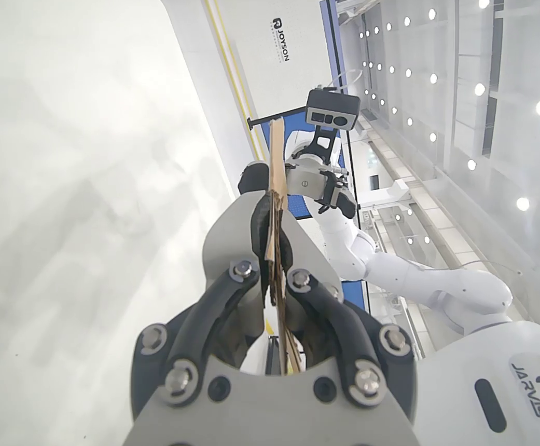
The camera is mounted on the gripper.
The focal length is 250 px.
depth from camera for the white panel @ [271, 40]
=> Approximately 2.51m.
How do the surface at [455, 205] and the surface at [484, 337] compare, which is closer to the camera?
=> The surface at [484, 337].
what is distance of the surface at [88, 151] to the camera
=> Approximately 0.29m.
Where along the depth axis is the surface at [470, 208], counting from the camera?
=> Approximately 4.73m.
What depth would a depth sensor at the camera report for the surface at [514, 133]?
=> Approximately 3.51m.
